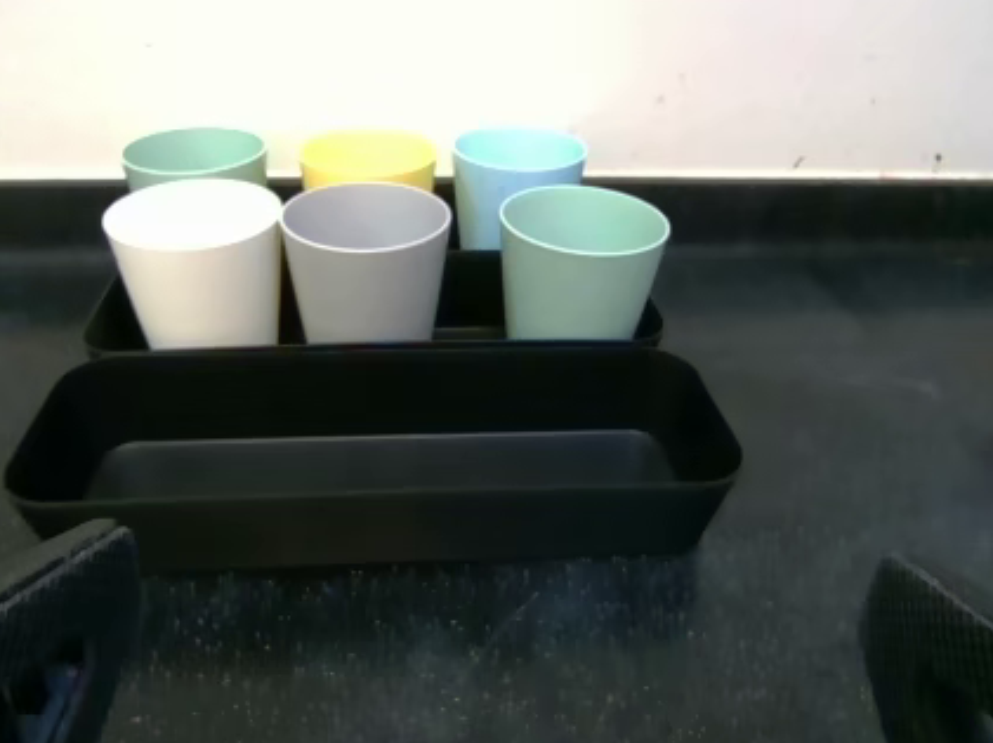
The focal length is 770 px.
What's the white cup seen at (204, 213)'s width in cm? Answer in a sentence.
The white cup seen at (204, 213) measures 6.6 centimetres across.
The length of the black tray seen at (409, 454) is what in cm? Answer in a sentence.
The estimated length of the black tray seen at (409, 454) is 25.8 centimetres.
